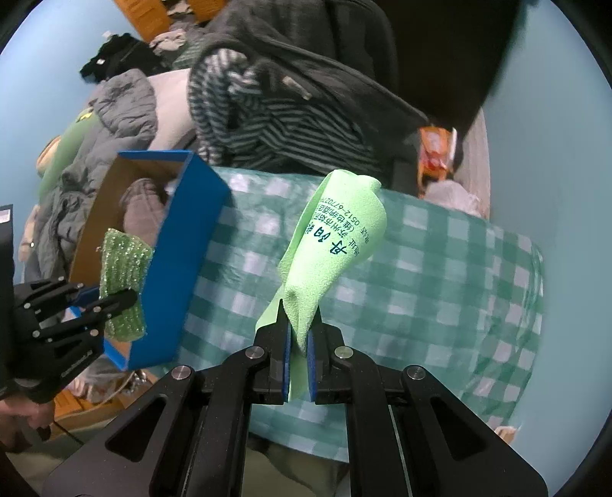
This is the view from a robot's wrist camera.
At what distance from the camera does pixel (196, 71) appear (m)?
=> 0.357 m
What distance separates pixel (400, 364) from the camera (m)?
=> 0.255 m
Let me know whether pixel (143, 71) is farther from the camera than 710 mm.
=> Yes
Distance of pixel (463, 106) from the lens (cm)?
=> 65.6 cm
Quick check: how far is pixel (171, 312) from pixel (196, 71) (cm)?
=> 46.4 cm
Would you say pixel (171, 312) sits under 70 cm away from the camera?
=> Yes
